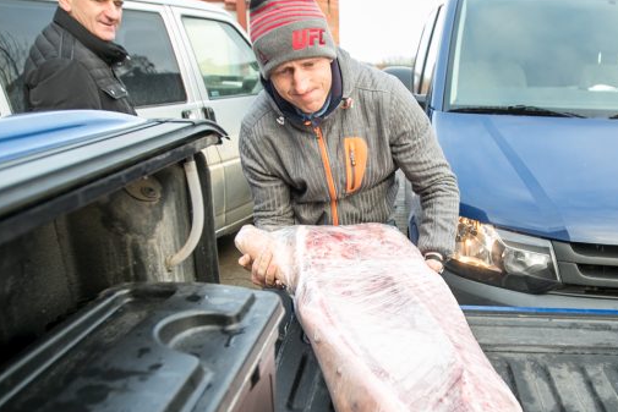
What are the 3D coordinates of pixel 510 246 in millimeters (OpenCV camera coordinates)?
(790, 153, 2078)

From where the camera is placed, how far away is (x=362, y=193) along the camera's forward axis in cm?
227

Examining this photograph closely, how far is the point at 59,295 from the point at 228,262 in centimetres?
377

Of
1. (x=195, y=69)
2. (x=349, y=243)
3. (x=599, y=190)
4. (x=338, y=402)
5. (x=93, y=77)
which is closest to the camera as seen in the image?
(x=338, y=402)

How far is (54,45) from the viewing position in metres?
3.06

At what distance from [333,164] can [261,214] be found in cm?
36

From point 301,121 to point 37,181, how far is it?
55.3 inches

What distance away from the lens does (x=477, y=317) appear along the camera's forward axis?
178 cm

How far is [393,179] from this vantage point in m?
2.36

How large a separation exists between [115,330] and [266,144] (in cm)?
131

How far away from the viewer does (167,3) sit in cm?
477

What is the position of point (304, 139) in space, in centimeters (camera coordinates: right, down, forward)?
(-1, -24, 217)

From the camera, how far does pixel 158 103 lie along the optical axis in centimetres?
436

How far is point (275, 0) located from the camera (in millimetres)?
2047

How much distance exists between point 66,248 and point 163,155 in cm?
32

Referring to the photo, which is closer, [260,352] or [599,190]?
[260,352]

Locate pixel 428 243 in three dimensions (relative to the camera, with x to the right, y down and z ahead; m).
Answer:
(0.46, 0.14, 2.08)

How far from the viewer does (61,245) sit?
4.10ft

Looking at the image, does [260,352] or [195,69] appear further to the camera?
[195,69]

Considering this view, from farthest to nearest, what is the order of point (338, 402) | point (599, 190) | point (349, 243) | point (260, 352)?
1. point (599, 190)
2. point (349, 243)
3. point (338, 402)
4. point (260, 352)

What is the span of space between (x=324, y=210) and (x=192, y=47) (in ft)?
10.0

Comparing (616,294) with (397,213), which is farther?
(397,213)

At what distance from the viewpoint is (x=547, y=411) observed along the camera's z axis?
51.5 inches
